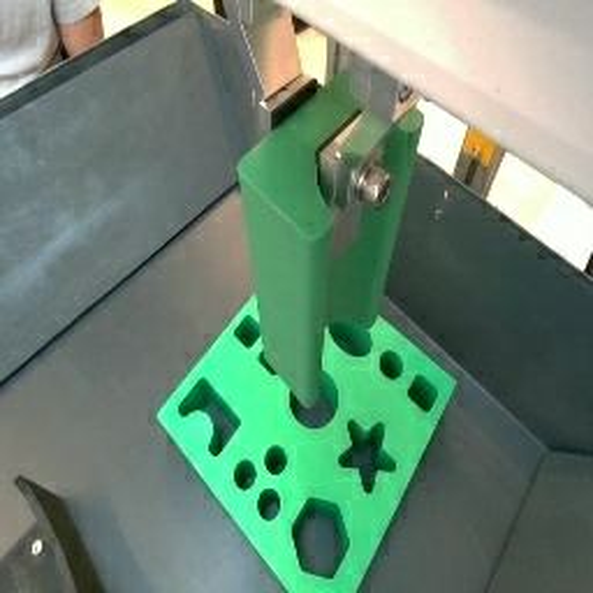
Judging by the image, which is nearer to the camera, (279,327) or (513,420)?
(279,327)

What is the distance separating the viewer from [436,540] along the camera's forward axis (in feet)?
1.201

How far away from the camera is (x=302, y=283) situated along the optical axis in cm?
12.1

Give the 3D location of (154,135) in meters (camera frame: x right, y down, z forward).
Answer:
(-0.199, -0.177, 0.526)

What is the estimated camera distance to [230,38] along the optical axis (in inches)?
20.54

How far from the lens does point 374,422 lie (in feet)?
1.210

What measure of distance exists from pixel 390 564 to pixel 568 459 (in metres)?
0.204

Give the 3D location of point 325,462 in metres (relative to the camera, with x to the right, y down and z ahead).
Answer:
(0.035, 0.122, 0.353)

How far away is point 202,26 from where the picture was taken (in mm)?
556

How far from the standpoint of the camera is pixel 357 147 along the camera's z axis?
10.5cm

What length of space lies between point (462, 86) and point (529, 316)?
35.6 cm

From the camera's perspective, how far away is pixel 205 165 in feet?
1.856

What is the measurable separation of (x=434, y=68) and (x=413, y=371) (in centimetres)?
35.4

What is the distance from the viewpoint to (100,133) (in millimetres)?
487

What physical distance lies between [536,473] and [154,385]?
0.445 meters

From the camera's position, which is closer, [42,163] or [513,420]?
[513,420]

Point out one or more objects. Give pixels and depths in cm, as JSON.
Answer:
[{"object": "flat green holed board", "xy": [420, 399], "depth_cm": 41.2}]

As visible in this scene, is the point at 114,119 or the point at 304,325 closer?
the point at 304,325
